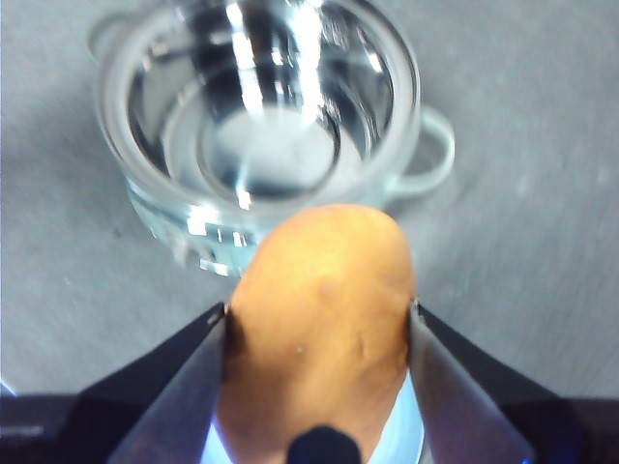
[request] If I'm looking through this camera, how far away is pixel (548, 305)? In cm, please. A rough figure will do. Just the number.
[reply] 41
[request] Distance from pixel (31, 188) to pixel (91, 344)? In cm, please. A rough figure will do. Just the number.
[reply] 17
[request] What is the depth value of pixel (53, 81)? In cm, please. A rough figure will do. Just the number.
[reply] 47
